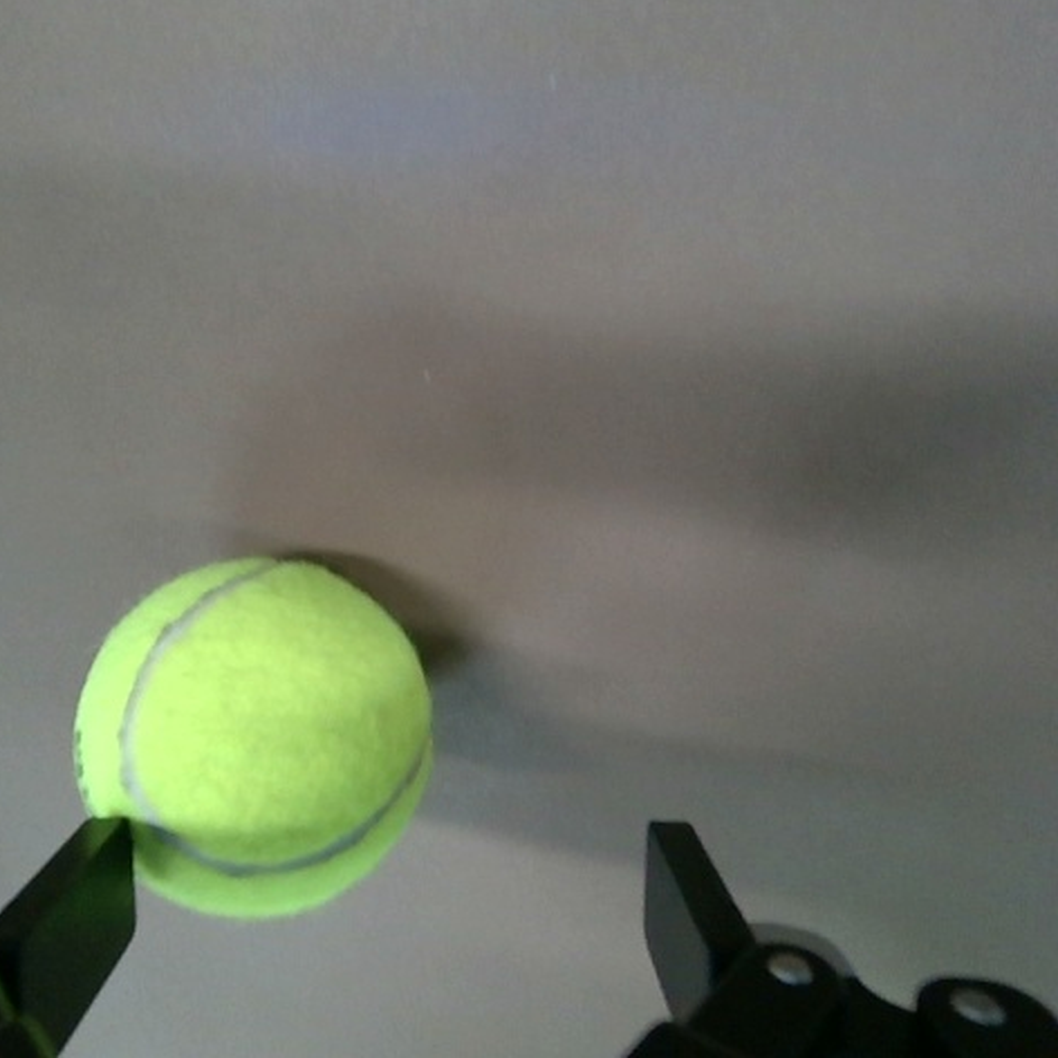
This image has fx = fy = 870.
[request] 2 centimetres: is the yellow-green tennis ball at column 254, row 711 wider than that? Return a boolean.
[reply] True
